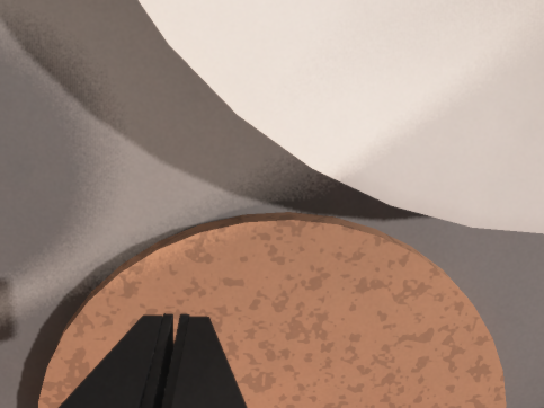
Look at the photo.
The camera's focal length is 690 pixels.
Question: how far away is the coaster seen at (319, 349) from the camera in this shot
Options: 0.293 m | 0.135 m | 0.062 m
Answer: 0.135 m

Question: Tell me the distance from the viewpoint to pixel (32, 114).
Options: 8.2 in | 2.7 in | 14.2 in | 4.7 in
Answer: 4.7 in

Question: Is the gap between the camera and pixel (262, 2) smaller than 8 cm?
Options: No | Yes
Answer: No

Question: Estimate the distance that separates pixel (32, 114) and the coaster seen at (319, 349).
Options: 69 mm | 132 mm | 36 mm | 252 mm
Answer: 69 mm

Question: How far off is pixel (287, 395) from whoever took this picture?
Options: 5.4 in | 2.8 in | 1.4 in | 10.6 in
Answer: 5.4 in

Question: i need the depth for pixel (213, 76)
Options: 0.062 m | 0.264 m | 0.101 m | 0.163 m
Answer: 0.101 m

